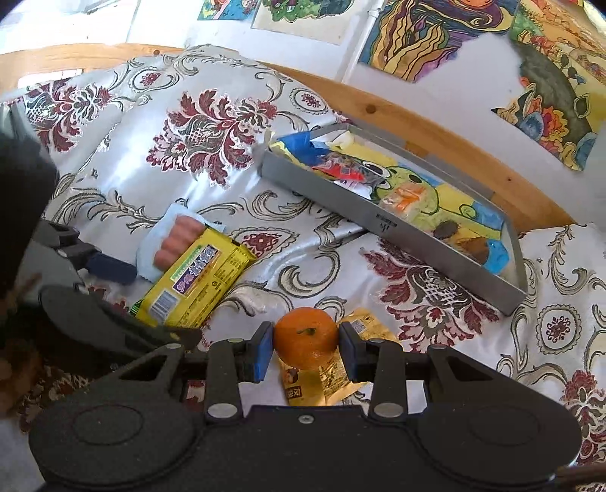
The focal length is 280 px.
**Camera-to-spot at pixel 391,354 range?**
8.9cm or so.

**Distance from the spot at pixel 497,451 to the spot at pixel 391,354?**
Looks like 5.4cm.

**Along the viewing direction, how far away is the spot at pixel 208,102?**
Estimated at 34.8cm.

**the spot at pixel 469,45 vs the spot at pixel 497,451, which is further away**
The spot at pixel 469,45.

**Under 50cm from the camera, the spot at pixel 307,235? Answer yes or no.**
yes

